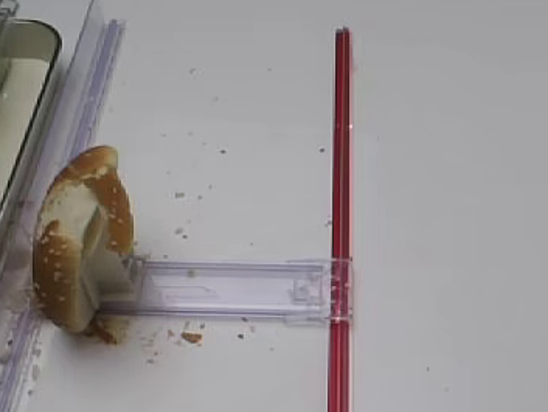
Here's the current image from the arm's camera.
Prompt: Tell me how far into the scene the torn seeded bun at (83,238) sits, measured from the camera. Round it.
Response: About 34 cm

Prompt: Would you mind estimating how wide the torn seeded bun at (83,238) is? Round it.
Response: About 5 cm

Prompt: Measure longest side of the torn seeded bun at (83,238). Round it.
Response: About 9 cm

